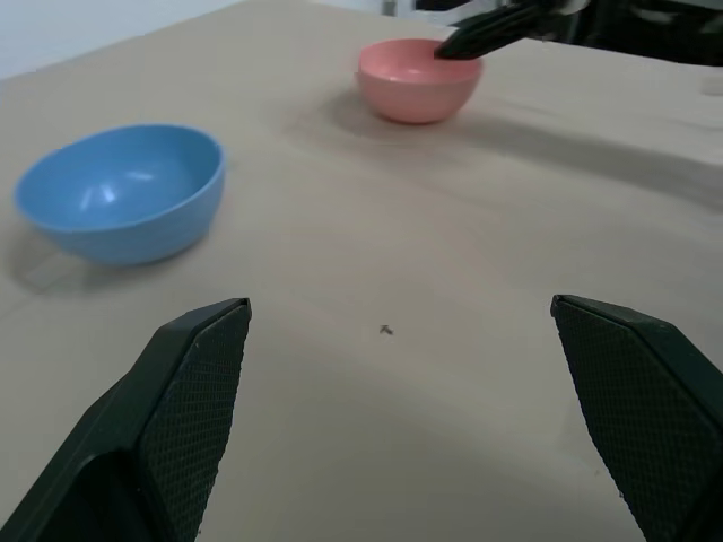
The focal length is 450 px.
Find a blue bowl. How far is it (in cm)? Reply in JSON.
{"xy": [119, 192], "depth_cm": 34.8}
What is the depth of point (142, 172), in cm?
36.2
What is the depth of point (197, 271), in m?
0.30
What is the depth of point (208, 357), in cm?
7.7
